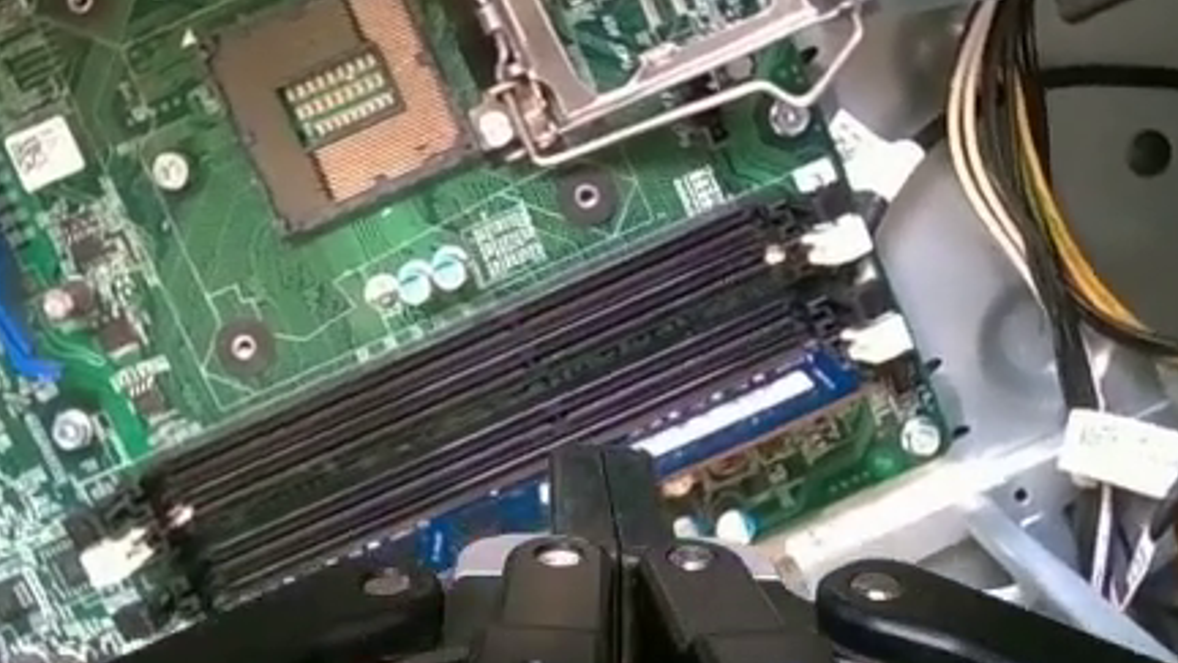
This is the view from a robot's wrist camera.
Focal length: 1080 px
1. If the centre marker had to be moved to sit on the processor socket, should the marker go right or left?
left
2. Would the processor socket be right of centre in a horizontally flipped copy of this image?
yes
